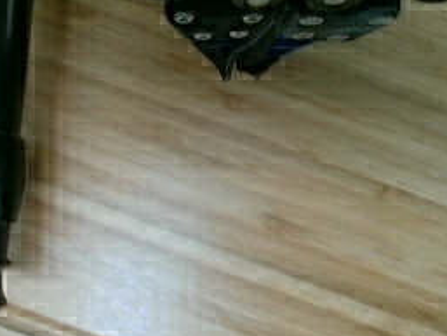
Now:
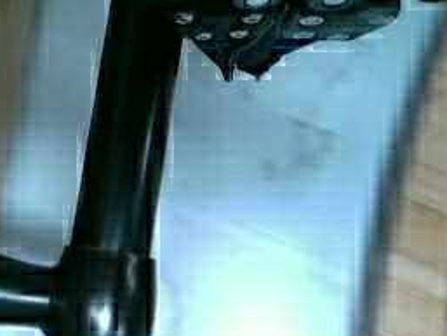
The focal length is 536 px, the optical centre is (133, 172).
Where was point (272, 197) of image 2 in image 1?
out of view
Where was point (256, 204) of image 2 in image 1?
out of view
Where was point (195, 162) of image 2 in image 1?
out of view
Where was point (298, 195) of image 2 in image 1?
out of view
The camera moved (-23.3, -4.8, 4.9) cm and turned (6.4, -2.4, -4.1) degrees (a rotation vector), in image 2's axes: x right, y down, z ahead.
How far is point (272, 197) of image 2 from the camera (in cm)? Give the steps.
Same point in image 1: out of view, so can't triangulate
Depth ≈ 20.9 cm
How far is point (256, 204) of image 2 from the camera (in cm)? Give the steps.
Same point in image 1: out of view, so can't triangulate
Depth ≈ 20.9 cm
